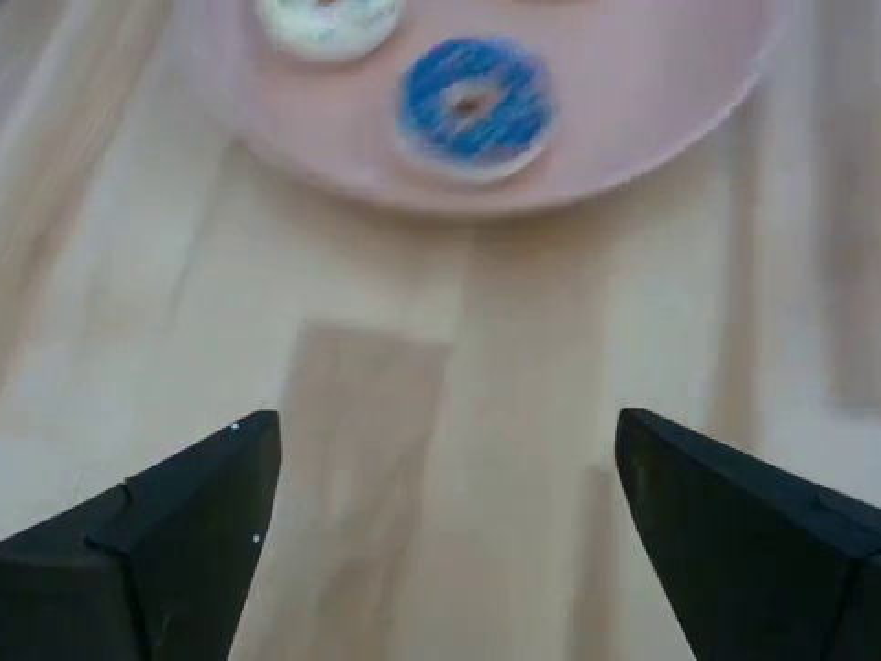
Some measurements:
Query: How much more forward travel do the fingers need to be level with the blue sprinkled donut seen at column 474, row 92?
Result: 9.6 cm
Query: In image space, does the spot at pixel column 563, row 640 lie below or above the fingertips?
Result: below
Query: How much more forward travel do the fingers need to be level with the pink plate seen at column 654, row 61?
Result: 11.7 cm
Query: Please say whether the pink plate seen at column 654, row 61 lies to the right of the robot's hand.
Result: yep
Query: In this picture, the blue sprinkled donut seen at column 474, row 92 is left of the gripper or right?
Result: right
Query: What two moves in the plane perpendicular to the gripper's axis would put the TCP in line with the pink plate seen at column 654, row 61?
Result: 7.3 cm to the right / 7.4 cm up
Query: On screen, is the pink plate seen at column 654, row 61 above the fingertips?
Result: yep
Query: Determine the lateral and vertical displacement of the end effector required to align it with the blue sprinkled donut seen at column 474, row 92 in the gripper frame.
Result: 1.2 cm to the right / 6.3 cm up
